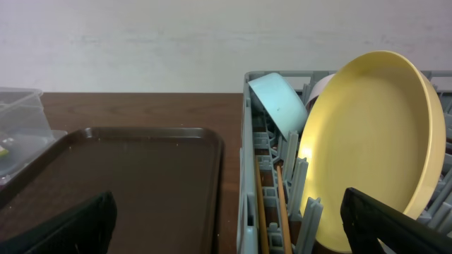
Would moving the gripper 7.8 in in its pointing direction leave it still before the chopstick @ (284, 221)? Answer: no
From the tips of the fingers, how far forward along the approach axis is the black tray @ (156, 165)? Give it in inches. Tell me briefly. Answer: 9.2 in ahead.
Is the yellow plate @ (372, 144) on the gripper's right or left side? Tell me briefly. Answer: Right, no doubt.
